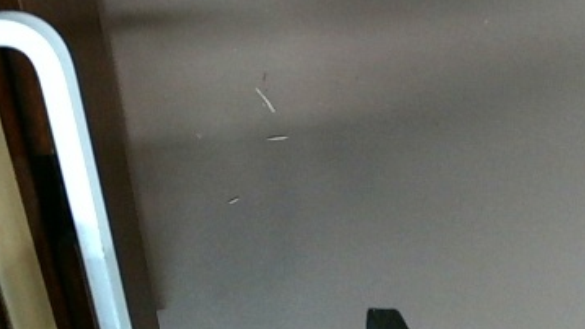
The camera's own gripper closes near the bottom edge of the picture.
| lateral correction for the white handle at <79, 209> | left |
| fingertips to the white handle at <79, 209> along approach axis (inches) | 1.2 |
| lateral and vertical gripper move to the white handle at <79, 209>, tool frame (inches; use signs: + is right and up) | -1.3, 0.8 |
